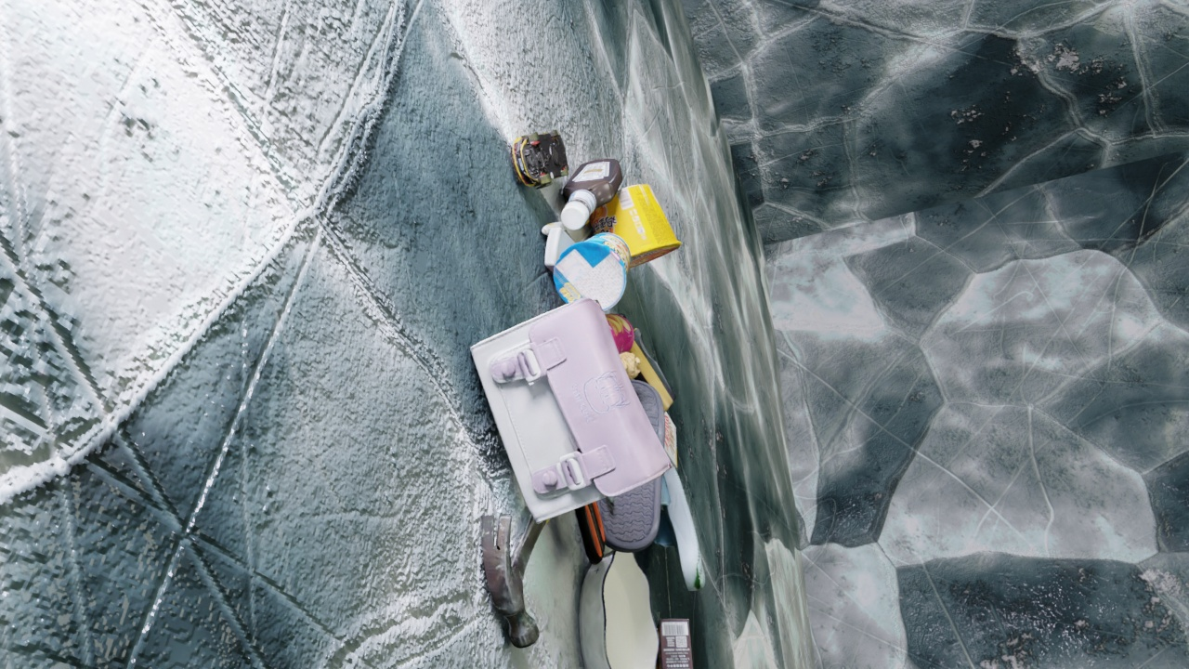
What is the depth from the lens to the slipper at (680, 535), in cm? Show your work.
Edge pixels: (667, 471), (697, 590)
True span across the view ≈ 19.1 cm
Span in the image = √((697 − 667)² + (590 − 471)²) = 123 px
Focal length ≈ 850 px
Depth = focal length × true span ÷ span in the image = 850 × 19.1 ÷ 123 = 132.0 cm
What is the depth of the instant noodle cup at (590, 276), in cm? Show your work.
Edge pixels: (605, 232), (605, 311)
True span across the view ≈ 10.8 cm
Span in the image = 311 − 232 = 79 px
Depth = focal length × true span ÷ span in the image = 850 × 10.8 ÷ 79 = 116.2 cm
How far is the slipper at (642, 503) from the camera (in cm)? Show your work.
Edge pixels: (643, 382), (627, 552)
True span across the view ≈ 23.3 cm
Span in the image = √((643 − 627)² + (552 − 382)²) = 171 px
Depth = focal length × true span ÷ span in the image = 850 × 23.3 ÷ 171 = 115.8 cm
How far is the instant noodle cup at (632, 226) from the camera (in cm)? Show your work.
Edge pixels: (621, 188), (659, 257)
True span across the view ≈ 12.6 cm
Span in the image = √((659 − 621)² + (257 − 188)²) = 79 px
Depth = focal length × true span ÷ span in the image = 850 × 12.6 ÷ 79 = 135.6 cm
